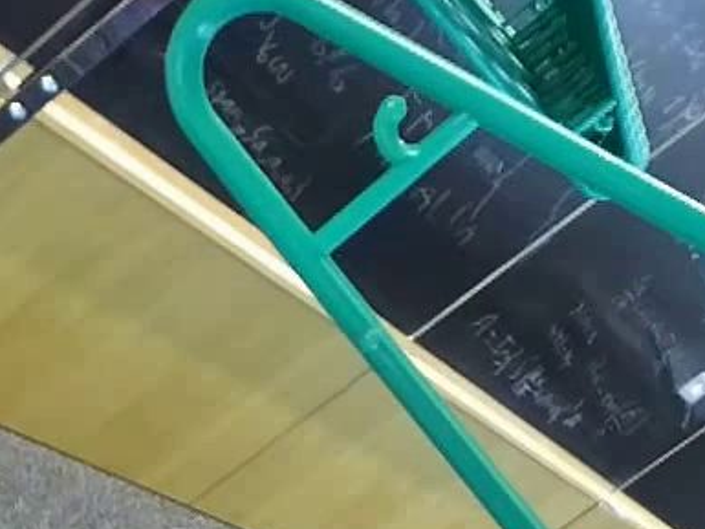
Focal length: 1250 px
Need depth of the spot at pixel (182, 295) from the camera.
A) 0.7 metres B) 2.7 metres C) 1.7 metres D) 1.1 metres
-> B)
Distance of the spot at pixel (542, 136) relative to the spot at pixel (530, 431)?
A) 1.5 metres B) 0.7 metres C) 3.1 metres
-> C)
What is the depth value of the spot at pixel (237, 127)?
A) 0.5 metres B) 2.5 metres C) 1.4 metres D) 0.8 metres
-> B)
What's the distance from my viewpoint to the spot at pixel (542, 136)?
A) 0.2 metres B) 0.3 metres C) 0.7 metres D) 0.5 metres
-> B)
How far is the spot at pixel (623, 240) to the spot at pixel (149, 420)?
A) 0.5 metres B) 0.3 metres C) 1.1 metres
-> C)
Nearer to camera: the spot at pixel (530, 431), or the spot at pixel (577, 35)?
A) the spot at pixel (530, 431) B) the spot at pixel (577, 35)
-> B)
